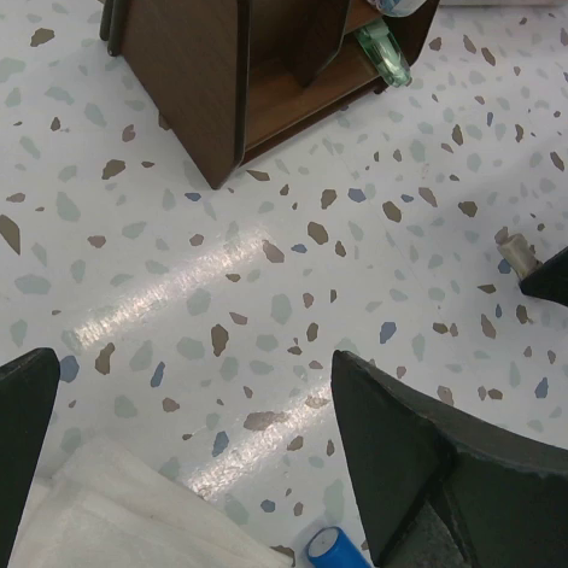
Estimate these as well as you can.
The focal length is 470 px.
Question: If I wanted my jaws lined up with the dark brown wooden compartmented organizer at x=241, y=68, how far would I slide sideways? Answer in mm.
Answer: It comes to 21 mm to the right.

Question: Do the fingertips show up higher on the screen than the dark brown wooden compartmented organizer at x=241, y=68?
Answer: No.

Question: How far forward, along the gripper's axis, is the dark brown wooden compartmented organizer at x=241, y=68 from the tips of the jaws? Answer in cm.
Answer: Approx. 16.1 cm.

